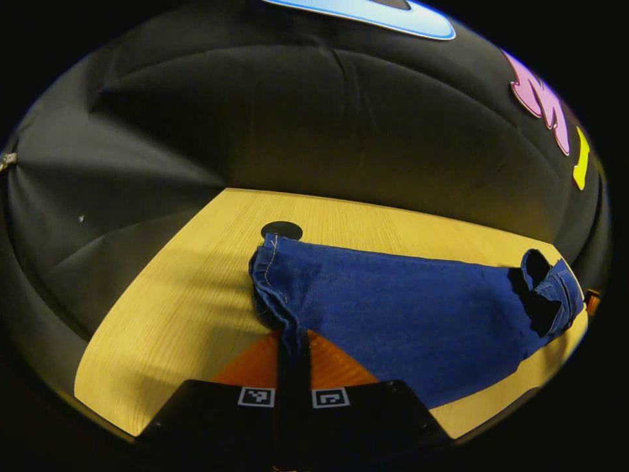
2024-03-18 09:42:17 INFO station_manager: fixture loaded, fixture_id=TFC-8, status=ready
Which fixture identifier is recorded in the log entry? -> The recorded fixture identifier is TFC-8.
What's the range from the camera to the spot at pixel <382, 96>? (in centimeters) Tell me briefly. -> Around 19.1 cm.
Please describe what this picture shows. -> A wide-angle view shows a folded blue denim garment on a light wooden table, with a gripper in the foreground and a dark backdrop bearing colourful letter-like shapes behind it.
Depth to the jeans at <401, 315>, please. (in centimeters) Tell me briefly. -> Approximately 16.5 cm.
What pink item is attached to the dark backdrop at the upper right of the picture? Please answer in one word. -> Letter
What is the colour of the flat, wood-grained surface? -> The wood-grained surface is light yellowish-brown.
